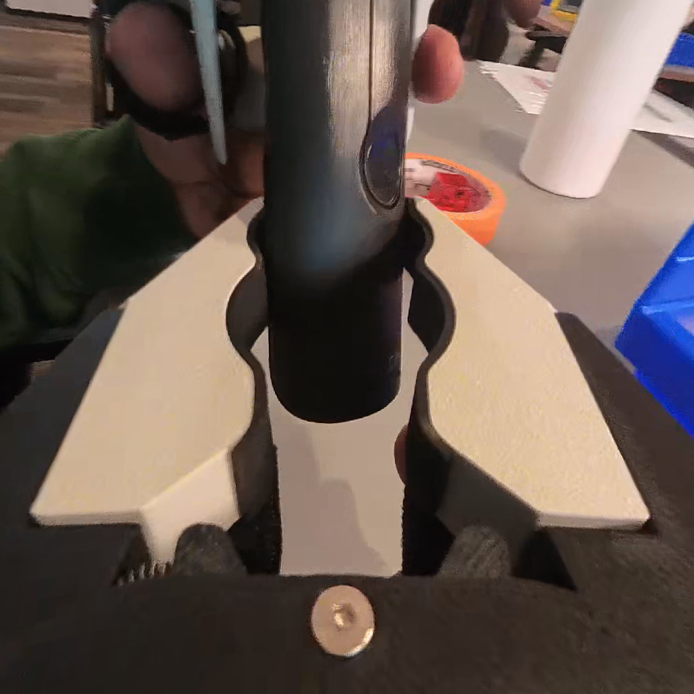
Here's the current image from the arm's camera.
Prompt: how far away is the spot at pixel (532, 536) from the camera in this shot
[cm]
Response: 6.9 cm

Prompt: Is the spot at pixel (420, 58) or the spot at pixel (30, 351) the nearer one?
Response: the spot at pixel (420, 58)

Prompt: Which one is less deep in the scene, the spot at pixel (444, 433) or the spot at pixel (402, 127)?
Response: the spot at pixel (444, 433)

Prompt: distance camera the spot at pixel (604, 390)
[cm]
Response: 8.2 cm

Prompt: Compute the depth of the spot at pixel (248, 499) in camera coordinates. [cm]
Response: 8.2 cm

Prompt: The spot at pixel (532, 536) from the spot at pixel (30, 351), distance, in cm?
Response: 37.6 cm

